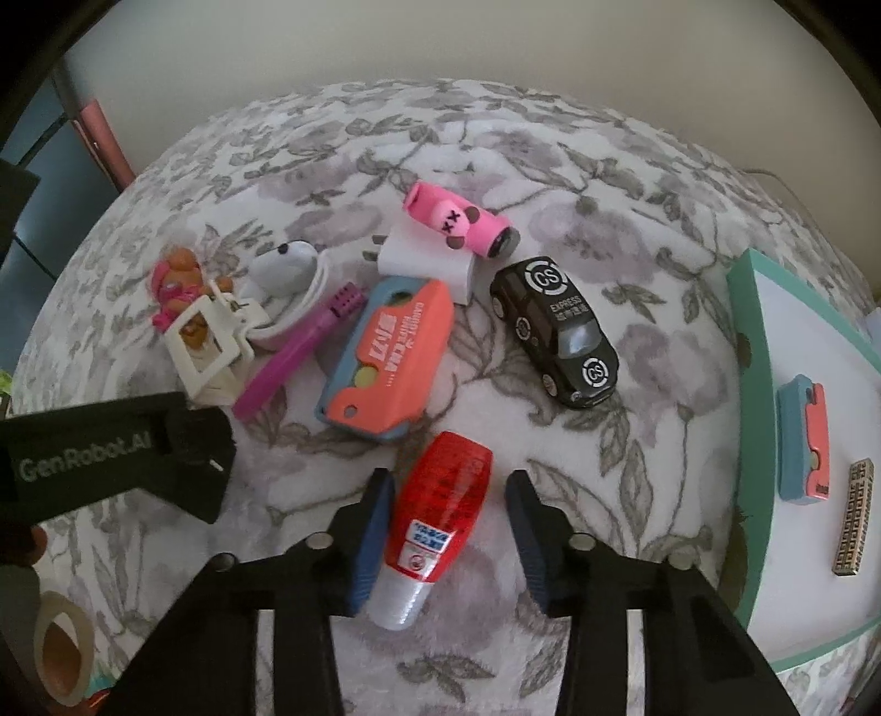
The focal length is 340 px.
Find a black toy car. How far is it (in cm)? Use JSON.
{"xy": [556, 331], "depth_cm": 12.2}
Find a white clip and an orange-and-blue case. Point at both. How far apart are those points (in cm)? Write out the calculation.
White clip: at (204, 347), depth ≈ 14.9 cm
Orange-and-blue case: at (391, 364), depth ≈ 12.4 cm
Offset in the image plane ≈ 11.2 cm
Depth offset = 14.9 − 12.4 = 2.5 cm
Total distance = √(offset in the image plane² + depth offset²) = √(11.2² + 2.5²) = 11.5 cm
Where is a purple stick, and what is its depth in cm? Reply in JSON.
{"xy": [298, 353], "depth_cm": 13.3}
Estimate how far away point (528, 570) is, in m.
0.085
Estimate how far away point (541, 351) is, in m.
0.132
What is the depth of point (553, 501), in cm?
12.1
